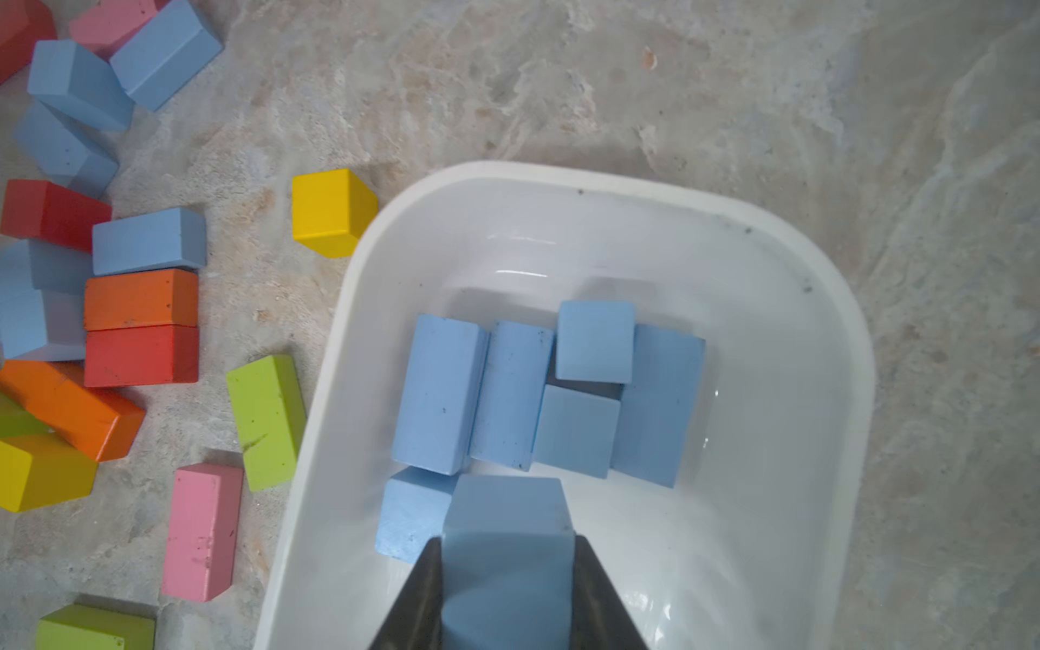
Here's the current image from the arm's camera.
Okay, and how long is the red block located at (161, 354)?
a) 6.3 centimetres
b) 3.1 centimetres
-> a
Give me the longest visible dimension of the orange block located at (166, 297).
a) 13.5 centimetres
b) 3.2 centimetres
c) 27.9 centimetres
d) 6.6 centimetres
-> d
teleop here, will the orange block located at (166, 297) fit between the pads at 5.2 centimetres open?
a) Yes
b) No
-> a
